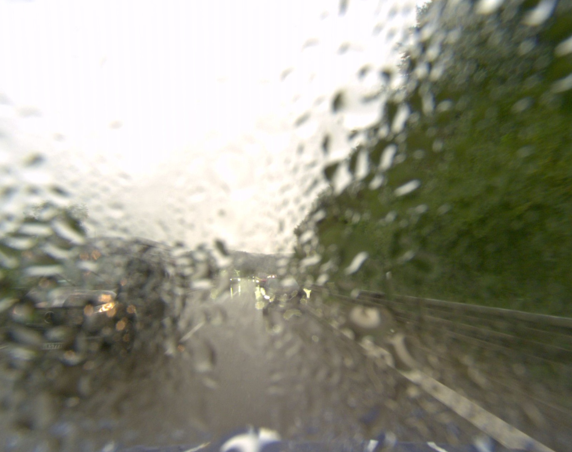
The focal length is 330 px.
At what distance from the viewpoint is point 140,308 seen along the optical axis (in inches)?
273

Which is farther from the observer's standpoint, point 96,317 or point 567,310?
point 567,310

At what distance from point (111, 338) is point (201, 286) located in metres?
32.7

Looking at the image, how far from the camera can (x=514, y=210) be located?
837 cm

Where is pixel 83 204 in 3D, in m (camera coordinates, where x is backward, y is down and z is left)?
(-20.69, -1.32, 13.22)

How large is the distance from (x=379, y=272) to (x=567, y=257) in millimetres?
8703

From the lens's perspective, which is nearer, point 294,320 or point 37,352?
point 37,352

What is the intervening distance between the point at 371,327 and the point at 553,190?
509cm

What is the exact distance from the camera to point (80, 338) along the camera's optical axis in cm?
522

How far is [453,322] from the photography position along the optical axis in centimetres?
597

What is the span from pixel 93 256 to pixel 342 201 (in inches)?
1391

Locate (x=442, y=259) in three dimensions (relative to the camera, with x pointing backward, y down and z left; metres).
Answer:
(-11.45, 1.20, -5.28)

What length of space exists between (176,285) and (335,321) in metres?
5.46

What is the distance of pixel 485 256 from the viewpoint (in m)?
9.83

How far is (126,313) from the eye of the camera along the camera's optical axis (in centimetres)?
611

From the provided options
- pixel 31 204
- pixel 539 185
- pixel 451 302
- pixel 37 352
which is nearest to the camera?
pixel 37 352

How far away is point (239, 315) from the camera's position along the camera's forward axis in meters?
12.6

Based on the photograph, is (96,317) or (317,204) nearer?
(96,317)

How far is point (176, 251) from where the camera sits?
162ft

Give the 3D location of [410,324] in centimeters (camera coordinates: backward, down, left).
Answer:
(-755, 230, -288)

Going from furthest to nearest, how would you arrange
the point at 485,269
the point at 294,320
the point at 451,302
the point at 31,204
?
1. the point at 31,204
2. the point at 294,320
3. the point at 485,269
4. the point at 451,302

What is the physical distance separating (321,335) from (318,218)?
58.0 m

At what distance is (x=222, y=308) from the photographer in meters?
15.5
